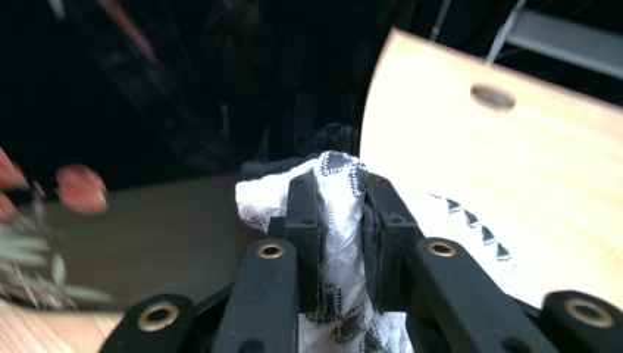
Q1. Which of these two is further from the camera: the point at (569,62), the point at (53,312)?
A1. the point at (569,62)

Q2. Measure how far the point at (591,91) and the point at (35,259) are from each other.
A2. approximately 2.346 meters

Q3. Based on this photo, what's the distance between the point at (522,88) and the point at (516,46)?
A3. approximately 1.753 meters

Q4. quick check: the point at (591,91) or the point at (522,88) closer to cam?
A4. the point at (522,88)

Q5. Is the point at (519,222) nearer to the camera than the point at (35,259), or the other way round?
A5. the point at (35,259)

Q6. From where this photo was taken, how far away is the point at (516,46)?
A6. approximately 1.755 meters

Q7. Straight-line distance, the point at (53,312) to the point at (519,222)?
A7. approximately 0.286 meters

